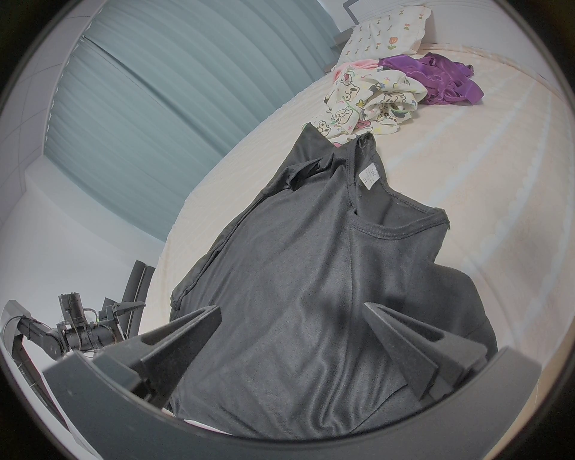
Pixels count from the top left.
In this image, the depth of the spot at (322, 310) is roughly six inches.
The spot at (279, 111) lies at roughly thirty-three inches from the camera.
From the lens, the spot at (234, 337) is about seven inches away.
